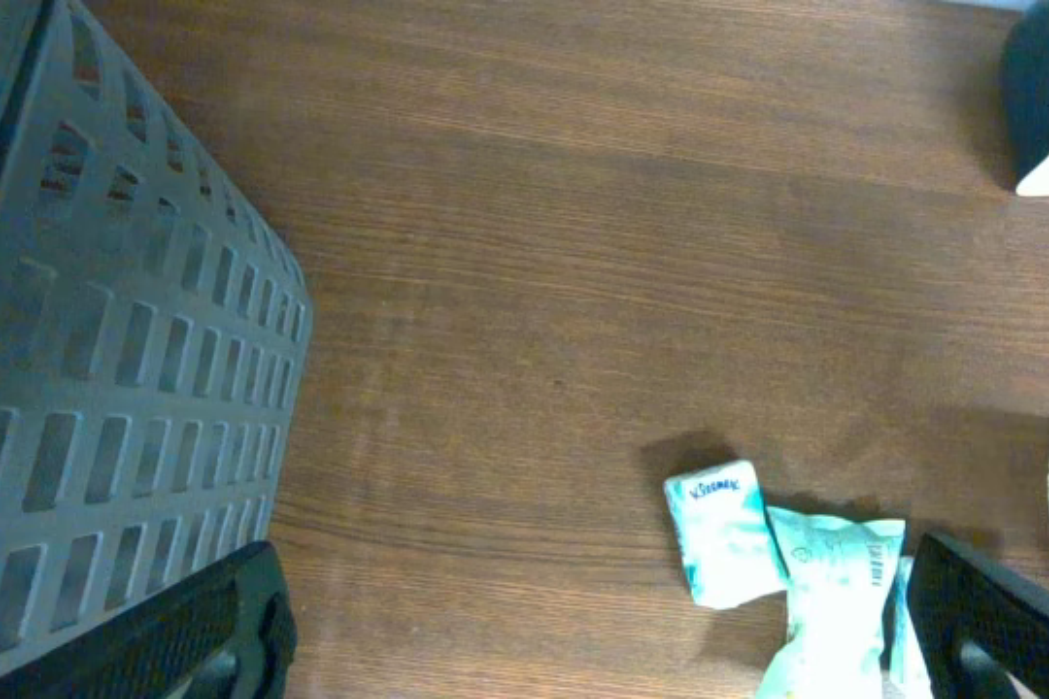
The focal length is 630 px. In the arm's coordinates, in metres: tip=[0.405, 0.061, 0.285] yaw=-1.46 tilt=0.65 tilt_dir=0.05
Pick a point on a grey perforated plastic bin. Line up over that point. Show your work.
Grey perforated plastic bin: at (144, 303)
Where the gripper would land: (580, 498)
Offset right in the image ≈ -0.151 m
Offset up in the image ≈ 0.071 m
Image right, in the arm's axes = (cos(yaw), sin(yaw)) = (cos(-1.46), sin(-1.46)) = (0.111, -0.994)
Image up, in the arm's axes = (-sin(yaw), cos(yaw)) = (0.994, 0.111)
Move = offset right · image right + offset up · image up = -0.151 · (0.111, -0.994) + 0.071 · (0.994, 0.111) = (0.054, 0.158) m
Goal = tip + move = (0.405, 0.061) + (0.054, 0.158) = (0.459, 0.219) m
Distance to move = √(0.054² + 0.158²) = 0.167 m
Lined up to begin with (within 0.02 m)? 0.167 ≥ 0.02, so no
